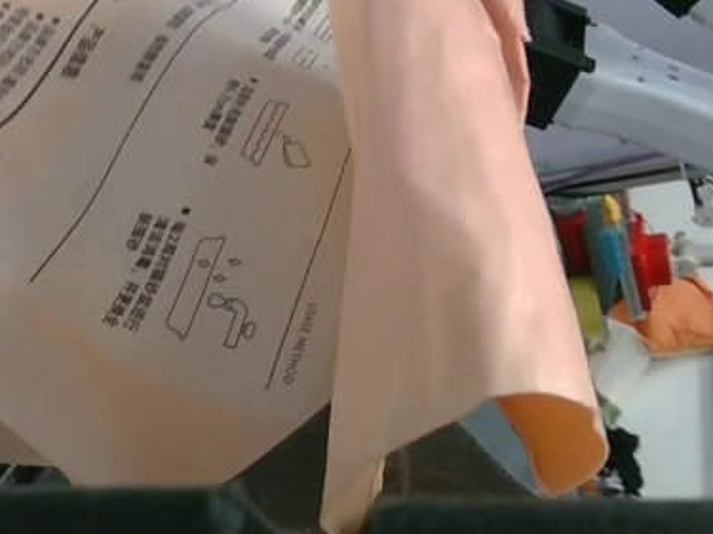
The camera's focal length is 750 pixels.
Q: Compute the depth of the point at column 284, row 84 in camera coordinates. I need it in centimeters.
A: Estimated at 18.7 cm.
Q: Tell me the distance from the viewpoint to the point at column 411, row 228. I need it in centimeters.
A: That's 8.6 cm.
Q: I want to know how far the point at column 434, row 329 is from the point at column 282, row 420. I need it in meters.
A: It's about 0.066 m.
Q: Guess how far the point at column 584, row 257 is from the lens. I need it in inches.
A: About 38.4 in.
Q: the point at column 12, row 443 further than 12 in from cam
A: No
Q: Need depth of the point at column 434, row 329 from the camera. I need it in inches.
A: Its depth is about 3.1 in.
